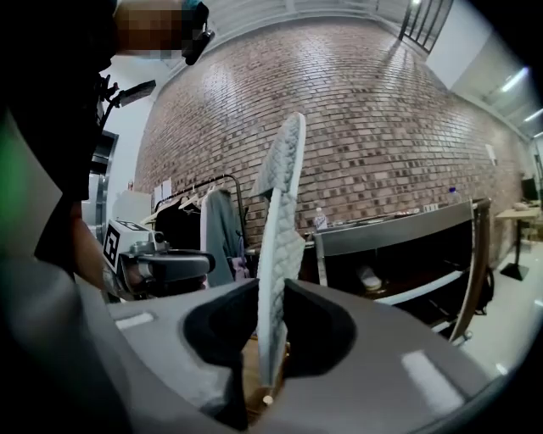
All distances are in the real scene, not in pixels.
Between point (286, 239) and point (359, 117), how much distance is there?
4.150ft

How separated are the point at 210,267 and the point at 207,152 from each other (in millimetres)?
1371

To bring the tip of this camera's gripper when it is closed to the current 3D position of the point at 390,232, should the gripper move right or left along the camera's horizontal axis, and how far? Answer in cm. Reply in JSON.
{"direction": "right", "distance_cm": 38.3}

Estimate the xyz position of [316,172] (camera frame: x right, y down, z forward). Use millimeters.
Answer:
(311, -317, 862)

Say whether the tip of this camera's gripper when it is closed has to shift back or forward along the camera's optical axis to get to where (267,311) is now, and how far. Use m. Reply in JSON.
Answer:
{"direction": "back", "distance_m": 0.026}

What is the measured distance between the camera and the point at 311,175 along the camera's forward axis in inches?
34.28

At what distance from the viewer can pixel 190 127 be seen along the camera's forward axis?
1268 mm

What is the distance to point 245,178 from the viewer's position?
3.324 feet

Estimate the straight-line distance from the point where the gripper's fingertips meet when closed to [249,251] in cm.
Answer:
41.9

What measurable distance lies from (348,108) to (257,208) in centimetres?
114.3

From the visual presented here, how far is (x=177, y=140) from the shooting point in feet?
4.350

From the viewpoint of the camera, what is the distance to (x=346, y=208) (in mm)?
803

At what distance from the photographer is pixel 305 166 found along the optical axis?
2.898 ft

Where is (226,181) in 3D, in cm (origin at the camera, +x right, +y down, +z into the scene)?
(-41.2, -30.8, 106.7)

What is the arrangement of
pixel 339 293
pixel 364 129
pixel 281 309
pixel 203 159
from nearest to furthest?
1. pixel 339 293
2. pixel 281 309
3. pixel 364 129
4. pixel 203 159

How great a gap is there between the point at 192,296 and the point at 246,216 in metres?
0.956

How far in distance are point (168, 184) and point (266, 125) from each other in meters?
1.362

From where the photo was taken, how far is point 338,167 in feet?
2.695

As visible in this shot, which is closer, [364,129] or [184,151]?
[364,129]

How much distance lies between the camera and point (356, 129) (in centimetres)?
77.9

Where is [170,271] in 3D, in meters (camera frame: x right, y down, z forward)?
(-0.125, 0.067, 0.126)

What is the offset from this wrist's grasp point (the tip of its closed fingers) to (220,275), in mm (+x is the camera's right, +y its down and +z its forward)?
(-229, 210, 413)

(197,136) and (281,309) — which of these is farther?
(197,136)

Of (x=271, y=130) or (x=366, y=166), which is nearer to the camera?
(x=366, y=166)

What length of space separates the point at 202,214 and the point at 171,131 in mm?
1868

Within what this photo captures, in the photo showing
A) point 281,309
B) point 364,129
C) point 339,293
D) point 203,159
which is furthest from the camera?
point 203,159

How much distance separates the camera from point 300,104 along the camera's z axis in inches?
35.44
